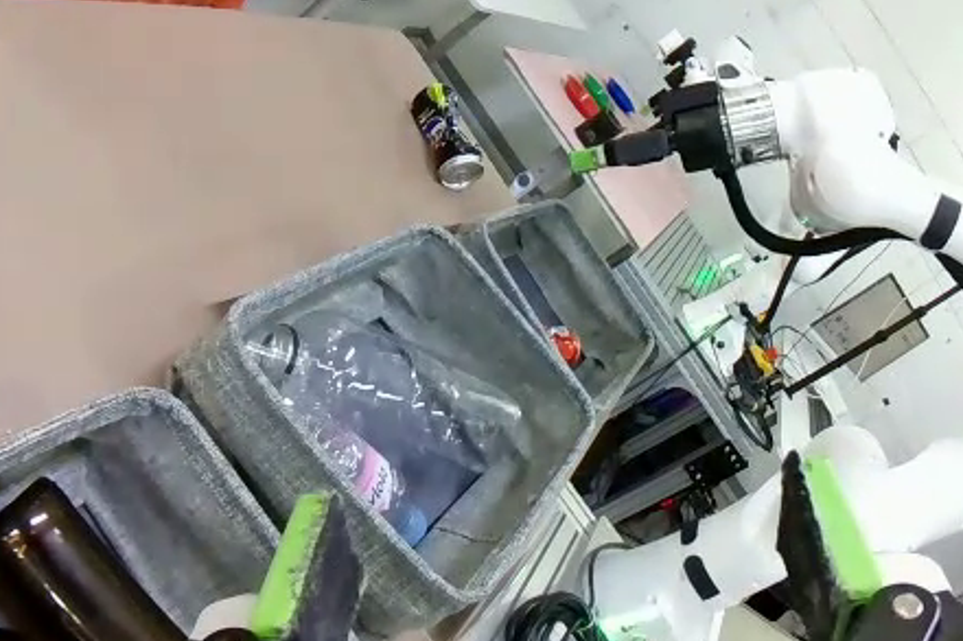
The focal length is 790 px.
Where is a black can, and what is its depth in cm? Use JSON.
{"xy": [456, 156], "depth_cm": 91.6}
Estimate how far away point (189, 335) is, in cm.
49.5
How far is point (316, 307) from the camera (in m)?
0.588
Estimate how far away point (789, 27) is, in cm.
275.0
